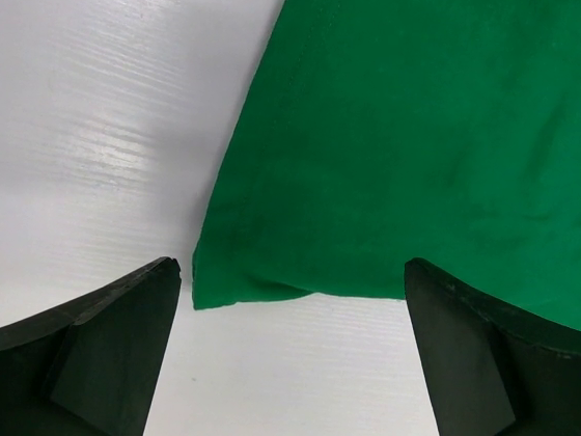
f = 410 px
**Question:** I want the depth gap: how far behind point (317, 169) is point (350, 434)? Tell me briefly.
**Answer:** Taking point (317, 169) as the reference, point (350, 434) is farther away by 88 mm.

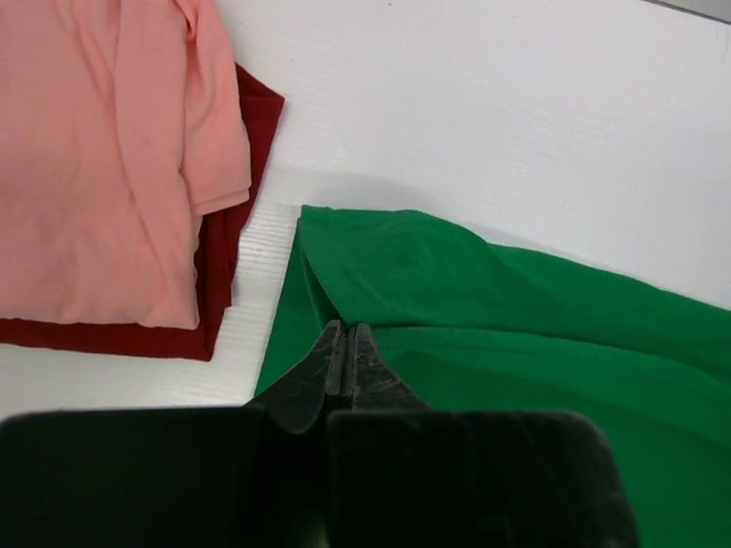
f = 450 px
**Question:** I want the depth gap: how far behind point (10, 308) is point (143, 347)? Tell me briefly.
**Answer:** Taking point (10, 308) as the reference, point (143, 347) is farther away by 40 mm.

